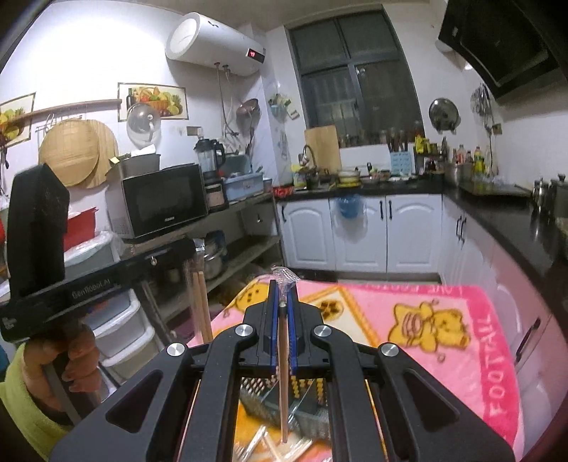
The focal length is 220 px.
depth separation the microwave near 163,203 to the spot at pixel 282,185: 3.7 ft
